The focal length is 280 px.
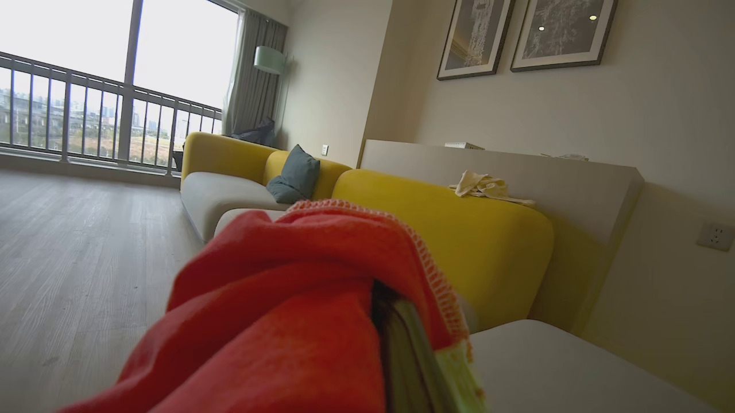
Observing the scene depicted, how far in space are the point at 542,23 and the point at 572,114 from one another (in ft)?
1.678

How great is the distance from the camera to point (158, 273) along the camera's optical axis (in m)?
1.280

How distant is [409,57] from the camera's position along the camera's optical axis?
6.884ft

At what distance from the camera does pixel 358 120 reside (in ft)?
6.845

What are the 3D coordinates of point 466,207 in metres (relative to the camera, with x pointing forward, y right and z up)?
(0.991, 0.349, -0.009)

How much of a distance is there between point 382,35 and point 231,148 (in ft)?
4.969

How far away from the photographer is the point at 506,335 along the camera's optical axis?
0.673 meters

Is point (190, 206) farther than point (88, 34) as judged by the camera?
No

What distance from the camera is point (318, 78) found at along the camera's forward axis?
2604 millimetres

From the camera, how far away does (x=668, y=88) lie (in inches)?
40.16

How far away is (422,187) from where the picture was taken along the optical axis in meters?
1.187

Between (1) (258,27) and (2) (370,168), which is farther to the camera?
(1) (258,27)

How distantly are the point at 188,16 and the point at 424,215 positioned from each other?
326.2 cm

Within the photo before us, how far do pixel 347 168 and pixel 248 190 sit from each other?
646mm

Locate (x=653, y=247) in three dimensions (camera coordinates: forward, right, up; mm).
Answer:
(1004, 1052, -153)

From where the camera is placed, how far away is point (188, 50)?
2873mm

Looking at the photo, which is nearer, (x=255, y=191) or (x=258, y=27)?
(x=255, y=191)
